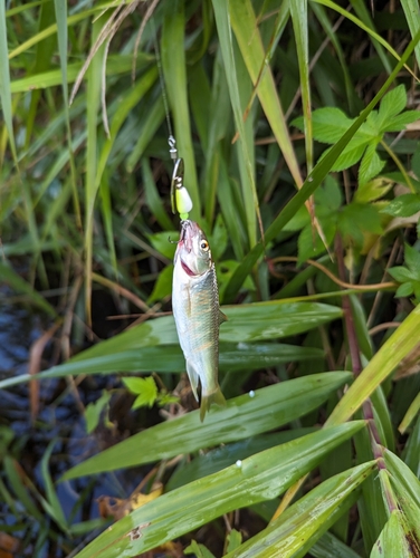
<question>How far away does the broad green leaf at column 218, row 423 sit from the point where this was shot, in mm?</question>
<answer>363 millimetres.</answer>
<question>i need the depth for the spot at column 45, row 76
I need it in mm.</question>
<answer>383 millimetres.</answer>
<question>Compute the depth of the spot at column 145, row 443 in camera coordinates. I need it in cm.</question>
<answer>36.3 centimetres.</answer>
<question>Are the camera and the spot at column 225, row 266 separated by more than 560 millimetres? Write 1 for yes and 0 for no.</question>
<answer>0</answer>
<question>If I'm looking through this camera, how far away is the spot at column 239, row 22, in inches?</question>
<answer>13.5 inches.</answer>
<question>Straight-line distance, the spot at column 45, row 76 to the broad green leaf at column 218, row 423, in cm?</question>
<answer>21.6 centimetres.</answer>
